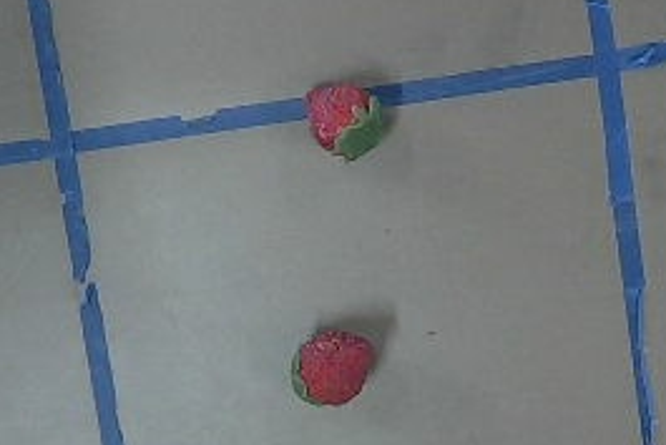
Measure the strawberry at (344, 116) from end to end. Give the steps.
Real size ≈ 3.3 cm
Edge pixels: (340, 83), (351, 160)
Apparent size = sqrt((351 - 340)^2 + (160 - 83)^2) = 78 px
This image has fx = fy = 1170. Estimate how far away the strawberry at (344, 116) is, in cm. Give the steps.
Depth = focal length * real size / apparent size = 1170 * 3.3 / 78 = 49.5 cm
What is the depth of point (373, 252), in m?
0.52
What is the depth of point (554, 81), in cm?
51.4
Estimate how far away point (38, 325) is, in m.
0.53
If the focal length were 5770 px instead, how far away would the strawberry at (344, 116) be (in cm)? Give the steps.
Depth = focal length * real size / apparent size = 5770 * 3.3 / 78 = 244.1 cm
